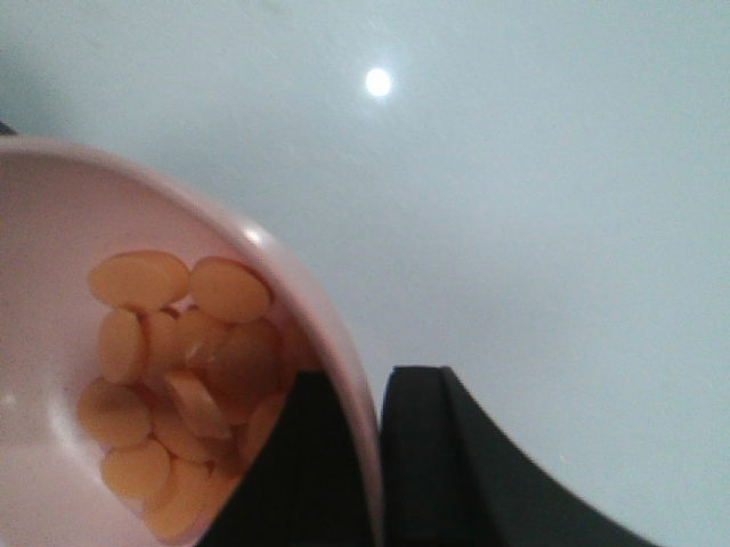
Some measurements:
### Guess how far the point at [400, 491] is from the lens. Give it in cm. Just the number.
8.5

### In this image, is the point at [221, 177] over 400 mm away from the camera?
no

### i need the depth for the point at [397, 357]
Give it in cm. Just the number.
23.2

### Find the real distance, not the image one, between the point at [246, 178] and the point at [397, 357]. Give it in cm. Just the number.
10.5

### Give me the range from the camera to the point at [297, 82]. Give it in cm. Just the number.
26.2

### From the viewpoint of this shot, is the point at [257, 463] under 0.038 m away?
no

